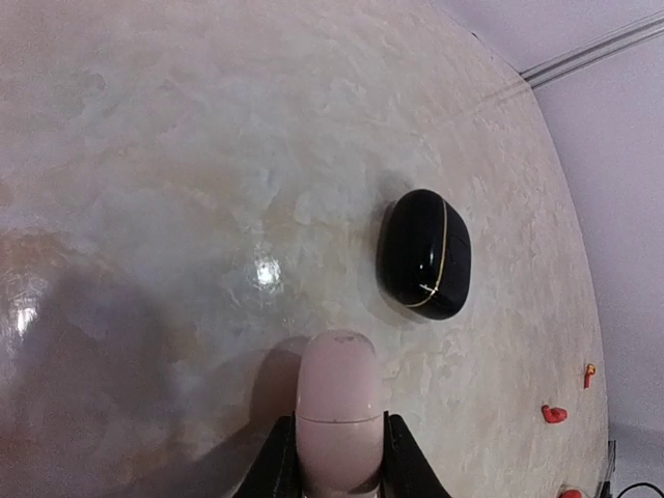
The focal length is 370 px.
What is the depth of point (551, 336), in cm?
28.4
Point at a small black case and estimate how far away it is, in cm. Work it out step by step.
Position in the image: (425, 241)
Edge pixels: (424, 190), (424, 315)
Size in pixels = 315 - 190 = 125 px
True size ≈ 5.2 cm
Depth = focal length * true size / size in pixels = 370 * 5.2 / 125 = 15.4 cm
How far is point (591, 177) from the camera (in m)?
0.533
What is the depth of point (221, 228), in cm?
10.7
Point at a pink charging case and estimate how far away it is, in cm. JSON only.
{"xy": [337, 412], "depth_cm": 7.0}
